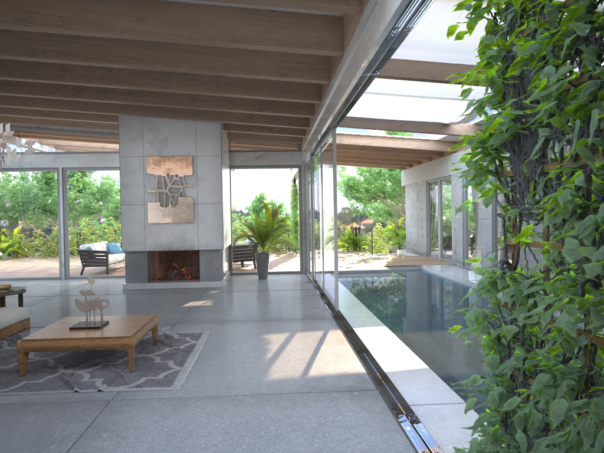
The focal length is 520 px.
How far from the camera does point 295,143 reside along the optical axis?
40.5 ft

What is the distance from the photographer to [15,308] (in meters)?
6.82

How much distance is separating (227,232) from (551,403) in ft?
35.7

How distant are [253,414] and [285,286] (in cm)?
683

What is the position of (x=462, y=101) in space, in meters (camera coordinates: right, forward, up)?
(2.98, 9.68, 2.31)

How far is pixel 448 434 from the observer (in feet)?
11.2

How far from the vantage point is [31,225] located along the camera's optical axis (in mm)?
12554

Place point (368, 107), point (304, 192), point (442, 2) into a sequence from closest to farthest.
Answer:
point (442, 2)
point (368, 107)
point (304, 192)

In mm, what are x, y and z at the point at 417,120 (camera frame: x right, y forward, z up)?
(2493, 11309, 2289)

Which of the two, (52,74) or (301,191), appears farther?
(301,191)

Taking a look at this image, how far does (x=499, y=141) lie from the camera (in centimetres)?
161

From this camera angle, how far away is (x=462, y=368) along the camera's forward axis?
5066 mm

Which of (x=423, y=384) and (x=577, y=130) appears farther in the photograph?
(x=423, y=384)

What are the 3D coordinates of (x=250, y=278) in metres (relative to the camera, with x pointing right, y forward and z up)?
(-1.18, 12.05, -1.20)

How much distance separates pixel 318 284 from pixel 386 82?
4.26m

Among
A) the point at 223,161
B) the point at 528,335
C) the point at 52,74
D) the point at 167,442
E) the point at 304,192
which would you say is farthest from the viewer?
the point at 304,192

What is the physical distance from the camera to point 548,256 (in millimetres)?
1462

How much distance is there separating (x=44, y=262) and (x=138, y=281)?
341 centimetres

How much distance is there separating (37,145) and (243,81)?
7270mm

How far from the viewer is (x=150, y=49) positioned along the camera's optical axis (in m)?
6.49

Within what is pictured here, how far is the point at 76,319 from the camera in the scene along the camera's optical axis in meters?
5.68

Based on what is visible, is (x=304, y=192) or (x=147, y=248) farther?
(x=304, y=192)

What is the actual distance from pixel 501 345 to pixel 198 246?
9.30m
